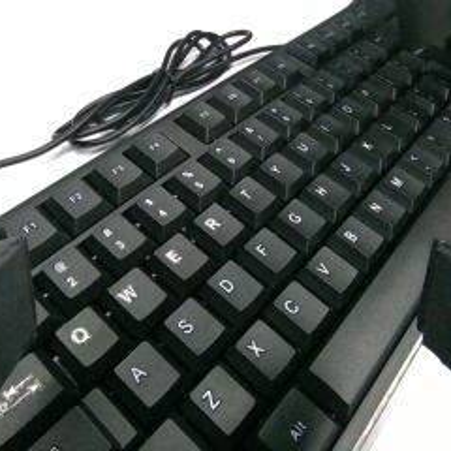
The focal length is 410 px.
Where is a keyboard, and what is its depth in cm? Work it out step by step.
Location: (230, 241)
Edge pixels: (174, 112), (368, 428)
Apparent span = √((368 − 174)² + (428 − 112)²) = 371 px
Physical span ≈ 13.5 cm
Distance from the camera = focal length × physical span / apparent span = 410 × 13.5 / 371 = 14.9 cm
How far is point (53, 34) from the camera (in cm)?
24.4
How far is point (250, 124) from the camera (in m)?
0.173
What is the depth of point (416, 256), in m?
0.144
